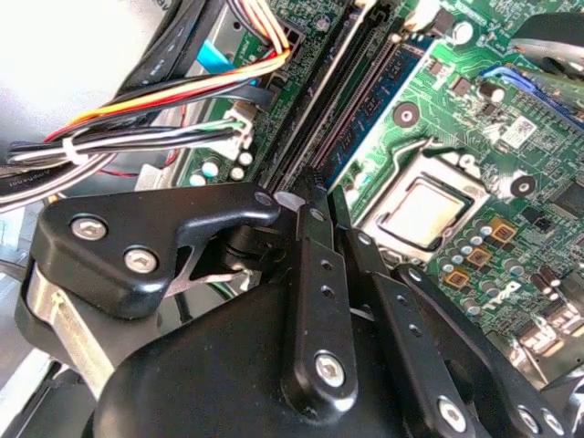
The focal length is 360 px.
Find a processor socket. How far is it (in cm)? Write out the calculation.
Location: (434, 196)
Endpoints: (383, 246), (467, 160)
Span in the image = √((467 - 383)² + (246 - 160)²) = 120 px
Real span ≈ 6.1 cm
Depth = focal length × real span / span in the image = 360 × 6.1 / 120 = 18.3 cm
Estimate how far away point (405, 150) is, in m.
0.173
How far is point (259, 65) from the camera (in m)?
0.123
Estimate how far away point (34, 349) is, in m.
0.130
